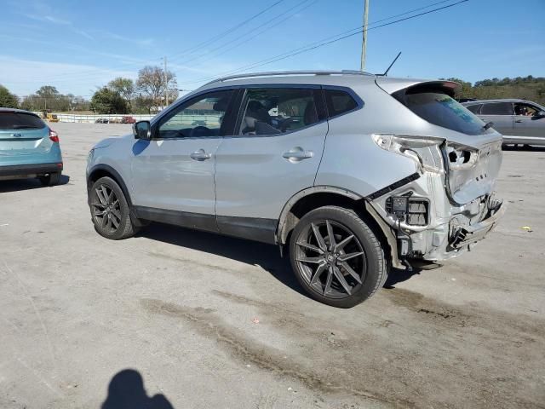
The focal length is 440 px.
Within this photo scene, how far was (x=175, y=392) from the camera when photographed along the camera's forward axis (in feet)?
8.73

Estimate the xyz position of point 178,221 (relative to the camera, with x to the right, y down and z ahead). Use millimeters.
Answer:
(-1045, 194, 4887)

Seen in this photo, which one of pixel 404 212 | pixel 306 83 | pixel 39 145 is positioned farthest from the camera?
pixel 39 145

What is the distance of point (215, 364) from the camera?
2.96 m

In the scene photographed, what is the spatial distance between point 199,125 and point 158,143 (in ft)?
1.92

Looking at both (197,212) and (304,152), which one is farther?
(197,212)

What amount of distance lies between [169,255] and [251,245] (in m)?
1.04

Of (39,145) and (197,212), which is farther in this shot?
(39,145)

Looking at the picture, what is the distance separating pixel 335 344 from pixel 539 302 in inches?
78.7

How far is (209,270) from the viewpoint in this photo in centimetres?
469

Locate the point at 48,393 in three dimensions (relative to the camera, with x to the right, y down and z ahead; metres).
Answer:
(-1.36, 1.14, 2.67)

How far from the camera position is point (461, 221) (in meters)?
3.47

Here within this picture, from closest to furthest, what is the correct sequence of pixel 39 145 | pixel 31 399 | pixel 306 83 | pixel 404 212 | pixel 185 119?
pixel 31 399, pixel 404 212, pixel 306 83, pixel 185 119, pixel 39 145

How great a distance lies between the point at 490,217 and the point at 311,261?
1648mm

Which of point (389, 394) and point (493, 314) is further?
point (493, 314)

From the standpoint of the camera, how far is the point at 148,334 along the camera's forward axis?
3.35 metres

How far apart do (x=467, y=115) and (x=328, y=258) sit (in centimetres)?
185

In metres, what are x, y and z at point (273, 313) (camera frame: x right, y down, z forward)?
(0.01, 0.91, 3.71)

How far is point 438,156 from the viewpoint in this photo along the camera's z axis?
3242mm

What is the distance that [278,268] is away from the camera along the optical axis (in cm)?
475

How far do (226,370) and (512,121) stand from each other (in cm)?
1587

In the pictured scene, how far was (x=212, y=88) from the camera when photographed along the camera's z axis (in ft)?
15.2

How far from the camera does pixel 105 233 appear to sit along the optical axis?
579 cm
